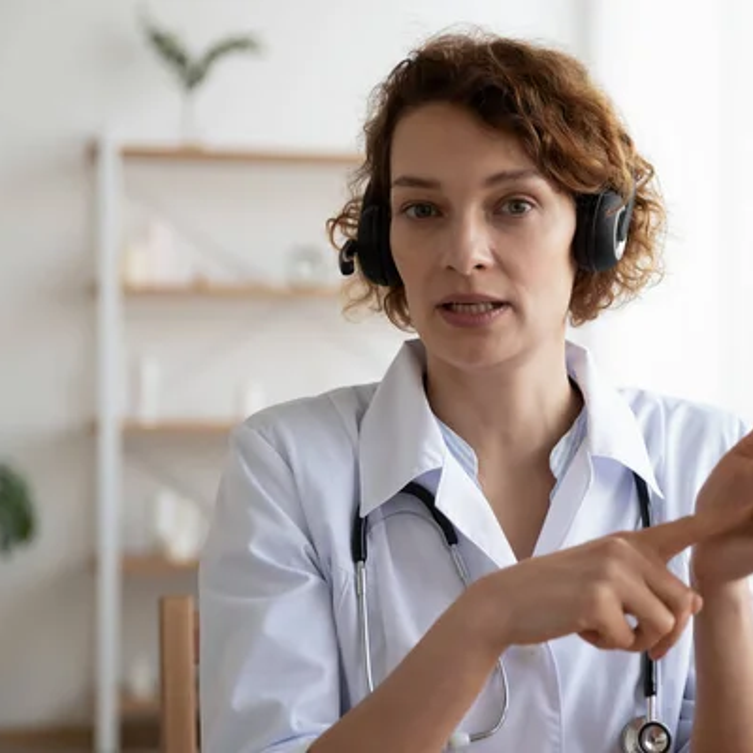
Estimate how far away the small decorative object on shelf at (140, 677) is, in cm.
463.7
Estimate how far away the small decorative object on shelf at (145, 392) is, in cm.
472.3
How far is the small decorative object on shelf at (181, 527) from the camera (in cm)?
465.6
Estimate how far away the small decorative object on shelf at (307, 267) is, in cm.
478.5
